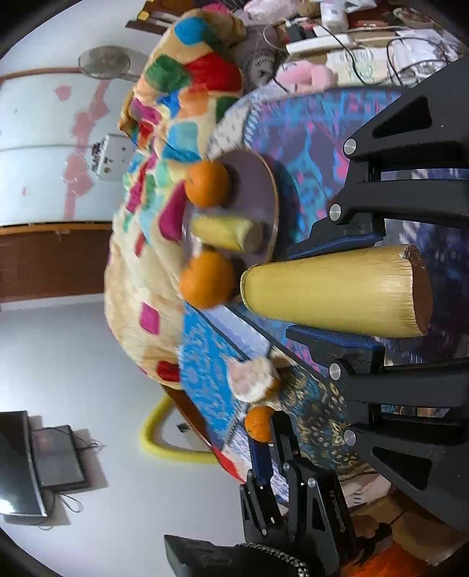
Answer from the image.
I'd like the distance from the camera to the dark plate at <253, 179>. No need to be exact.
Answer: ~0.22 m
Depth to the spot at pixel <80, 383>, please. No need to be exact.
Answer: ~1.24 m
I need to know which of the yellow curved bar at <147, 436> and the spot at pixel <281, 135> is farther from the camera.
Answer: the yellow curved bar at <147, 436>
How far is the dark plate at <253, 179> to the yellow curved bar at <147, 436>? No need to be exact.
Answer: ~1.35 m
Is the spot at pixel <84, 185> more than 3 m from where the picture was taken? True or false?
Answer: false
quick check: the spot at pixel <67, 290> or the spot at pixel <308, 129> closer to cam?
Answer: the spot at pixel <308, 129>
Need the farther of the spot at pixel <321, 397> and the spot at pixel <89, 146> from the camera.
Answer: the spot at pixel <89, 146>
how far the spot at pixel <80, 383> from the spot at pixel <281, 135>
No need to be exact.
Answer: ~1.80 m
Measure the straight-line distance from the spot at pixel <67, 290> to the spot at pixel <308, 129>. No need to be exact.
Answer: ~2.90 m
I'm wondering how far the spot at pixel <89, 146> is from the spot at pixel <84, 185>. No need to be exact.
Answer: ~0.35 m
